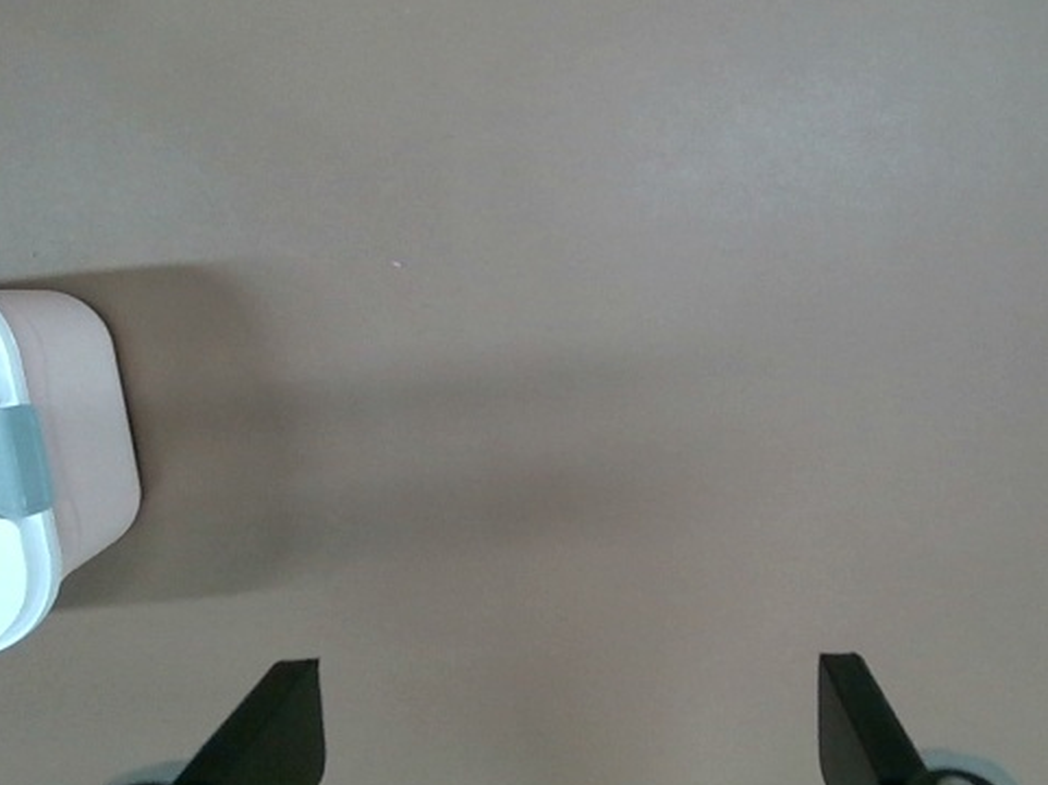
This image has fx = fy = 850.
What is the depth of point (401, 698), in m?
0.66
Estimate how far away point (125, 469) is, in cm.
60.7
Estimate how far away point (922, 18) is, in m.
0.57
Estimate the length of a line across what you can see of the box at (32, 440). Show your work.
Actual size ≈ 21.7 cm
Opposite edges: (32, 291), (32, 631)
Apparent size = 631 - 291 = 340 px
